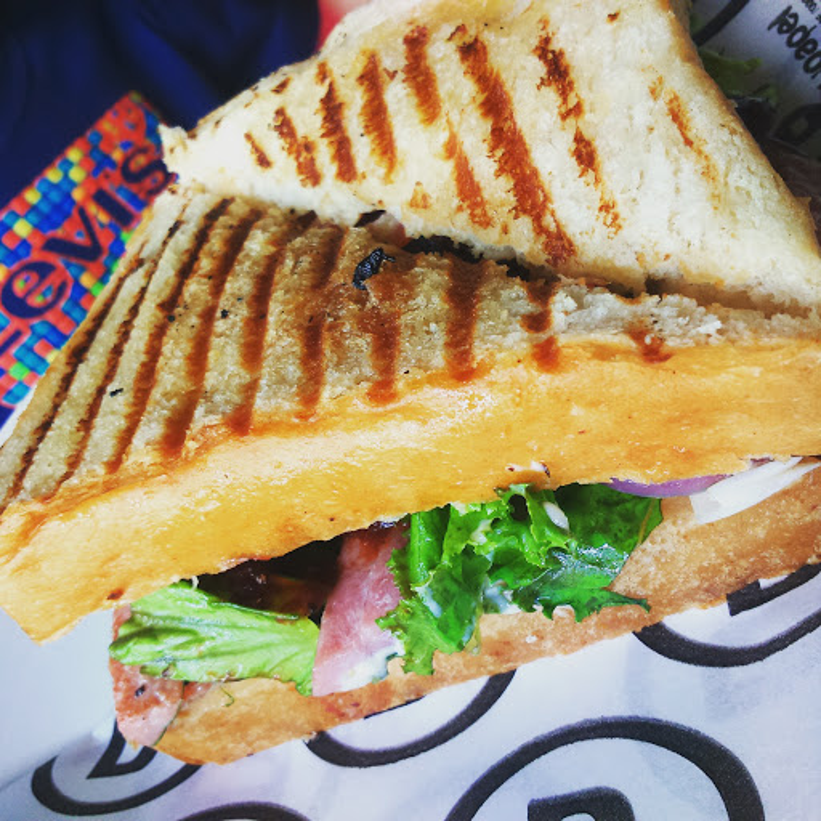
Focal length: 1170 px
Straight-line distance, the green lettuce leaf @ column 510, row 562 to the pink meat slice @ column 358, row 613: 3.0 centimetres.
